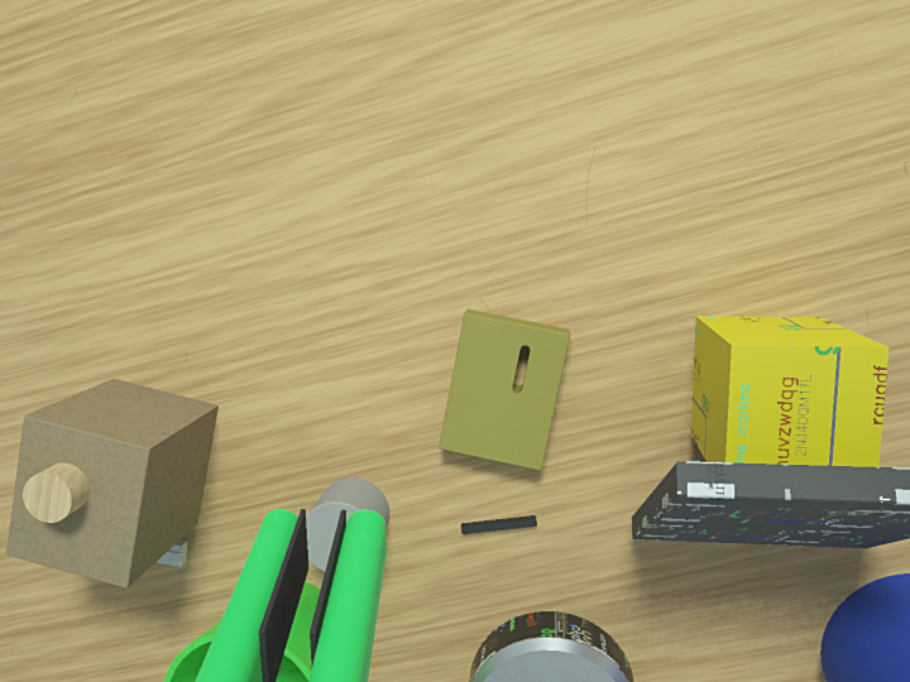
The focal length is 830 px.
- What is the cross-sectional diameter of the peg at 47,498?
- ~2.2cm
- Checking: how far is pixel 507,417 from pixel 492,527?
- ~6.2cm
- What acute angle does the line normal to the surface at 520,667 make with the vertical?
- ~0 deg
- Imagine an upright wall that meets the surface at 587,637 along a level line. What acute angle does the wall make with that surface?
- ~0 deg
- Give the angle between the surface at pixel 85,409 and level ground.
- ~90 deg
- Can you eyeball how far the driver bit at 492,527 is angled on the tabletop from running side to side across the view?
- ~9 deg
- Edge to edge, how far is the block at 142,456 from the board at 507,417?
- ~11.8cm
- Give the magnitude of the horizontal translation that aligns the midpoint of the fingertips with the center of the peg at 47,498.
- ~19.2cm
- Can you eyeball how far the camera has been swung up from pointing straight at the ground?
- ~12 deg
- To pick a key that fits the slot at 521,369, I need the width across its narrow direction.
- ~0.5cm
